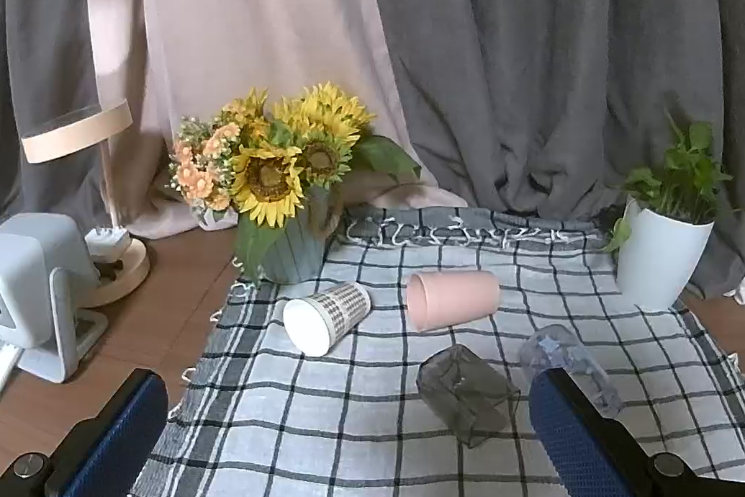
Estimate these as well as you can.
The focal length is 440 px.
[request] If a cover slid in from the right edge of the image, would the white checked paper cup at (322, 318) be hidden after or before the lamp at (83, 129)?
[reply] before
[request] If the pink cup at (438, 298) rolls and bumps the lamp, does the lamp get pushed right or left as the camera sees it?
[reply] left
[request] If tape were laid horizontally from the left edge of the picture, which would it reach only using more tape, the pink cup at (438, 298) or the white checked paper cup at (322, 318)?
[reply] the pink cup
